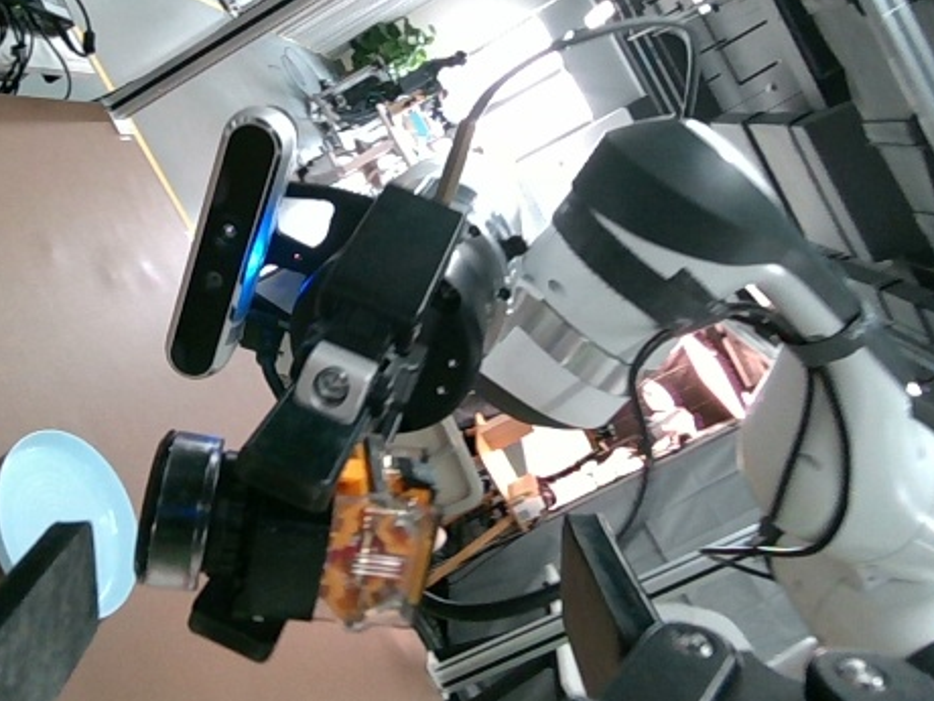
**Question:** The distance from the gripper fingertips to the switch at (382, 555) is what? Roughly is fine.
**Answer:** 14 cm.

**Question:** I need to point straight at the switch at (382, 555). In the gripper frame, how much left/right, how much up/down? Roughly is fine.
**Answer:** 1 cm right, 7 cm down.

